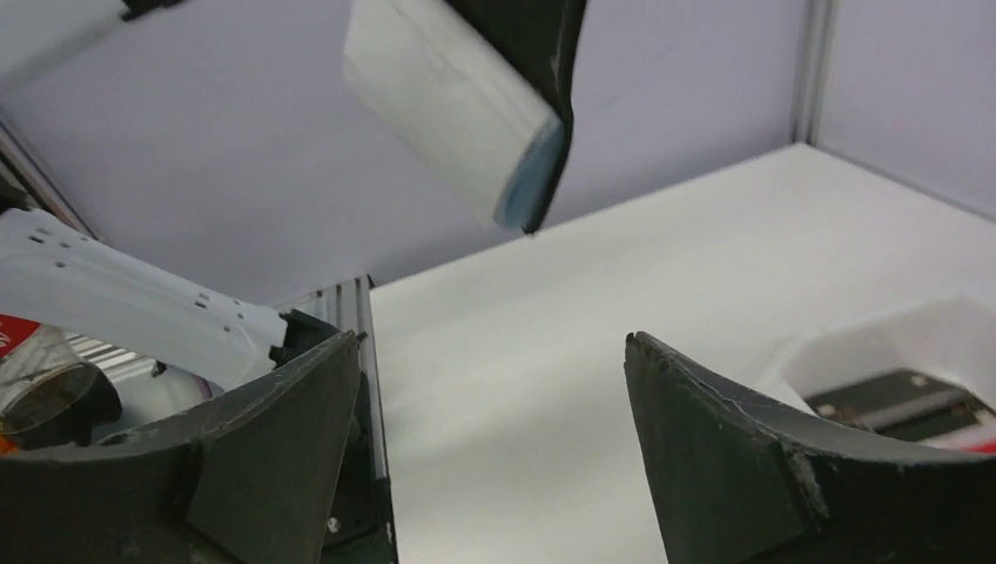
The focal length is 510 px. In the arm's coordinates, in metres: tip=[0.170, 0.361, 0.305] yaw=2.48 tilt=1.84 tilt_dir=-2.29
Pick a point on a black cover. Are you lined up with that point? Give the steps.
Black cover: at (540, 55)
Going straight down, the gripper lands: below the picture
Offset right in the picture ≈ 0.029 m
Offset up in the picture ≈ 0.062 m
Picture right, in the arm's axes = (cos(yaw), sin(yaw)) = (cos(2.48), sin(2.48)) = (-0.789, 0.614)
Picture up, in the arm's axes = (-sin(yaw), cos(yaw)) = (-0.614, -0.789)
Move = offset right · picture right + offset up · picture up = 0.029 · (-0.789, 0.614) + 0.062 · (-0.614, -0.789) = (-0.061, -0.031) m
New position = tip + move = (0.170, 0.361) + (-0.061, -0.031) = (0.109, 0.330) m
Distance to move = √((-0.061)² + (-0.031)²) = 0.068 m
Lined up (within 0.02 m)? 0.068 ≥ 0.02, so no
